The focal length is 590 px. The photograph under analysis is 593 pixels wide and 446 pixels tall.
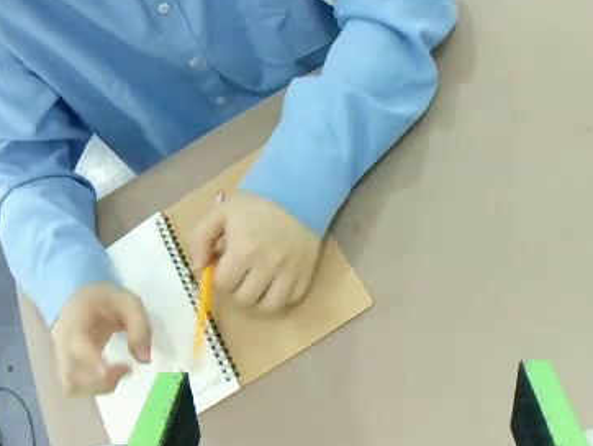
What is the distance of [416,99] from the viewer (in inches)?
20.66

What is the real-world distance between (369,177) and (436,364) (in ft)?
0.60

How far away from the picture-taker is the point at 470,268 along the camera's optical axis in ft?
1.57

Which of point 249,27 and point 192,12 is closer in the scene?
point 192,12

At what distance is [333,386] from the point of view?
0.48 m

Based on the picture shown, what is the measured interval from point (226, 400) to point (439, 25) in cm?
39.8

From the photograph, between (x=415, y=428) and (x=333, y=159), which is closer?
(x=415, y=428)

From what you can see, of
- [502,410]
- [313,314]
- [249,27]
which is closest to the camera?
[502,410]

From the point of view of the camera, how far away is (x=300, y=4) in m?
0.59

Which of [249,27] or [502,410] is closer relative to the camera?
[502,410]

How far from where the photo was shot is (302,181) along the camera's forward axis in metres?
0.49

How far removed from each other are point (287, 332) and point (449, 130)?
238 mm

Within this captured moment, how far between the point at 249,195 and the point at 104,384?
20.3cm

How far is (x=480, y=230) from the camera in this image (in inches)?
19.29

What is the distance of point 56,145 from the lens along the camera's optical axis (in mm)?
626

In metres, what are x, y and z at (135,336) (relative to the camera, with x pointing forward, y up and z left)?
(0.488, -0.098, 0.138)

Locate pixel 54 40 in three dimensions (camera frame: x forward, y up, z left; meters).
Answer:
(0.537, 0.179, 0.242)

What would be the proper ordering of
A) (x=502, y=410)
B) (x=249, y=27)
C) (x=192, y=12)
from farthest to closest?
(x=249, y=27) > (x=192, y=12) > (x=502, y=410)

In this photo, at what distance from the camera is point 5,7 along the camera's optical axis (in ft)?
1.65

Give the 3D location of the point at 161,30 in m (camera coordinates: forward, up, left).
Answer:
(0.559, 0.190, 0.136)

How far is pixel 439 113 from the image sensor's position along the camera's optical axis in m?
0.55

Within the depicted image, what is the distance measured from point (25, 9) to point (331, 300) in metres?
0.40

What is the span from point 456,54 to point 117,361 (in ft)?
1.49
